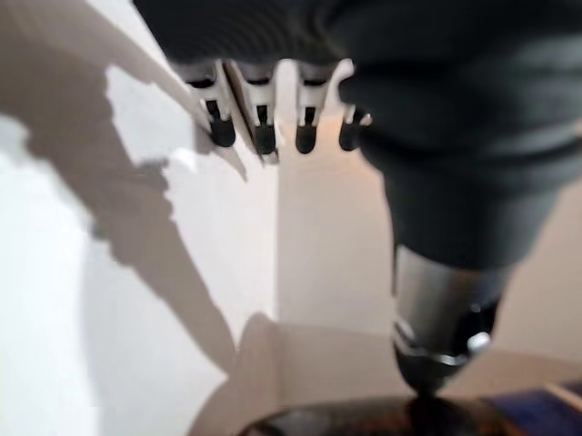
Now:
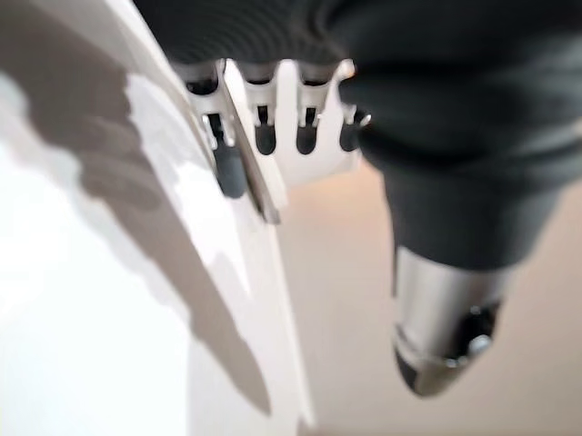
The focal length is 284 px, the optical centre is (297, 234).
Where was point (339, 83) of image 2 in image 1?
on the gripper
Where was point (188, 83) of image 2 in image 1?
on the gripper
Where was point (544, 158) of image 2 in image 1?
on the gripper
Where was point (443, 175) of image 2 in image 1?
on the gripper
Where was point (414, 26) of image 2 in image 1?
on the gripper
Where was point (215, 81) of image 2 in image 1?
on the gripper
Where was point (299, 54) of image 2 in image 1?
on the gripper
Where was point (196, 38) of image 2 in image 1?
on the gripper
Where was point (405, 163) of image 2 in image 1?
on the gripper
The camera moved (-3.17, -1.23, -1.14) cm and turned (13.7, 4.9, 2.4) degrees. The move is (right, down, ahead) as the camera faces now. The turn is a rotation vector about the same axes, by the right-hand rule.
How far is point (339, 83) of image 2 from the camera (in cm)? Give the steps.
Same point in image 1: it moves with the camera, so can't triangulate
Depth by eye: about 6.2 cm
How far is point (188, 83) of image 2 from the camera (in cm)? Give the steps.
Same point in image 1: it moves with the camera, so can't triangulate
Depth by eye: about 11.0 cm
